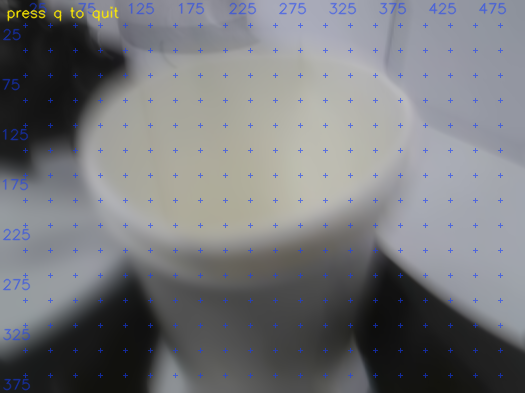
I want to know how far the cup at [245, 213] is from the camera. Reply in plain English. The distance between the camera and the cup at [245, 213] comes out to 13.8 cm.
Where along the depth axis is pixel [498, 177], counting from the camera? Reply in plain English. From the lens, pixel [498, 177] is about 31.4 cm away.
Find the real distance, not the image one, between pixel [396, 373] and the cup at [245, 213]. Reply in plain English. A string stretched from pixel [396, 373] to the cup at [245, 213] would measure 6.8 cm.
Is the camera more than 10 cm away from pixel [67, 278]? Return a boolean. true
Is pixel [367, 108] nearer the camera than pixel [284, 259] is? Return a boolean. false
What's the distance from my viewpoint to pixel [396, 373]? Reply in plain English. From the viewpoint of this photo, pixel [396, 373] is 8.8 cm away.
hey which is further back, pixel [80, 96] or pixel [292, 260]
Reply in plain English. As for pixel [80, 96] and pixel [292, 260], the farther away is pixel [80, 96].
